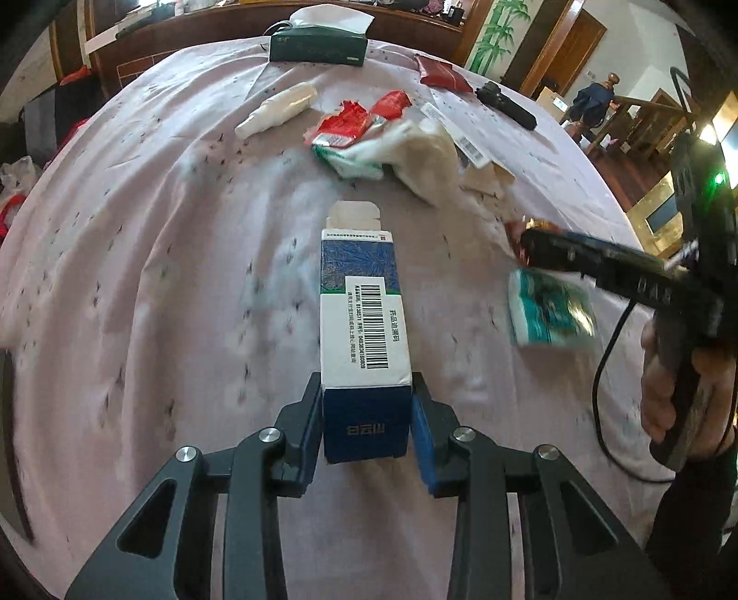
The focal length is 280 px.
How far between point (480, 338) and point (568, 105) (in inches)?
140.15

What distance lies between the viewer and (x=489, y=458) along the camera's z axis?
6.3cm

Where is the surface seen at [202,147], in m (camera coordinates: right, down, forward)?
(-0.124, -0.120, 0.162)

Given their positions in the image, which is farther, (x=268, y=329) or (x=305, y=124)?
(x=305, y=124)

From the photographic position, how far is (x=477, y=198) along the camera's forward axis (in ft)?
0.729

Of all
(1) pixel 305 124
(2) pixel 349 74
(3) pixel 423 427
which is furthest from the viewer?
(2) pixel 349 74

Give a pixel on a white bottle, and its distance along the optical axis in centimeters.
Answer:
(276,110), 20.2 centimeters

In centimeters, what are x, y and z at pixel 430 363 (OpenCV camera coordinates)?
(3.4, 3.1, 15.1)

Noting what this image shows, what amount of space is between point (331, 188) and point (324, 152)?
0.029 m

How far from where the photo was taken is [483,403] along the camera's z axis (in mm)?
147

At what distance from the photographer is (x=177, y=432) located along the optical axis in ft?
0.353

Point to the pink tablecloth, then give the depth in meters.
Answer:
[138, 276], 0.130 meters

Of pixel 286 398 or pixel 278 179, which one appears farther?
pixel 278 179

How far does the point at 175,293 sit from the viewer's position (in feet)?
0.441

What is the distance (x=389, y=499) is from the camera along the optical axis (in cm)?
11.7

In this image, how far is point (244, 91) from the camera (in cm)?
23.9

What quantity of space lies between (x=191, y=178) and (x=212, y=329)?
10.6cm

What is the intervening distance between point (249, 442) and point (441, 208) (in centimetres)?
20.0

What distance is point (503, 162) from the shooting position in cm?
26.7
